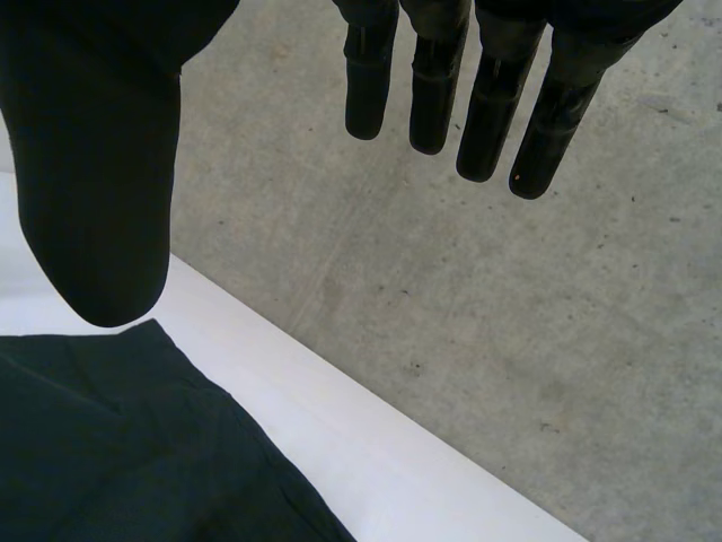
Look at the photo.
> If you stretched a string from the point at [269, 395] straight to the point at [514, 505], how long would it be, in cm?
37.8
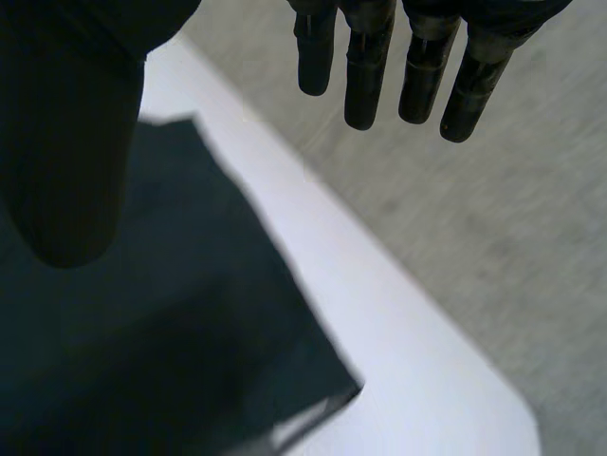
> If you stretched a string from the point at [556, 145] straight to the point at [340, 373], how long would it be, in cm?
50.0
